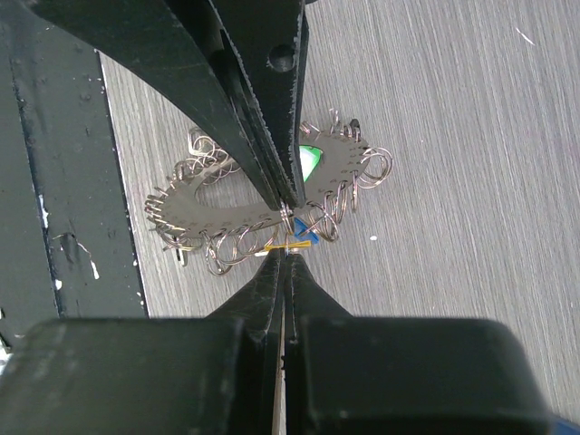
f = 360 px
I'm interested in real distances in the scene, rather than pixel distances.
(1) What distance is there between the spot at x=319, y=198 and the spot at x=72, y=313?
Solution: 8.4 inches
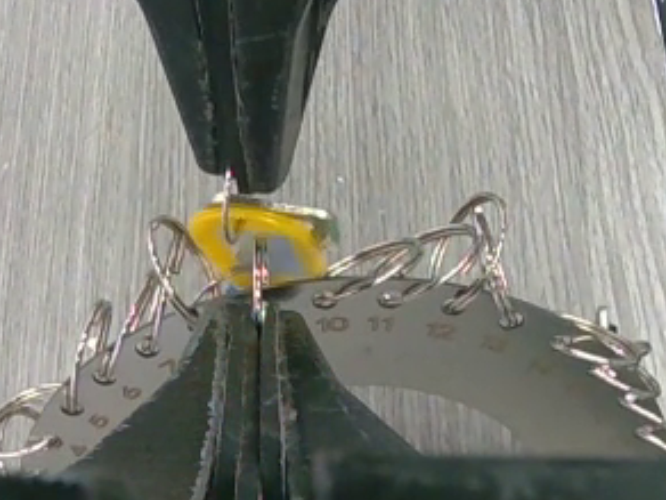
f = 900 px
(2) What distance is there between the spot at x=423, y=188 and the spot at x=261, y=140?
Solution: 6.5 inches
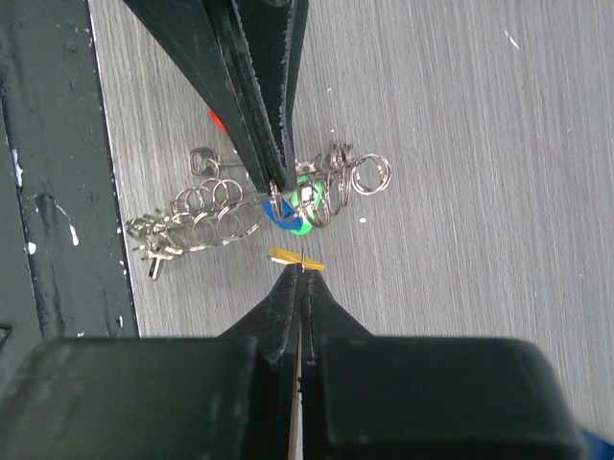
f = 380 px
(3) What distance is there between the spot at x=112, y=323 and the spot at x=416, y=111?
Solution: 11.9 inches
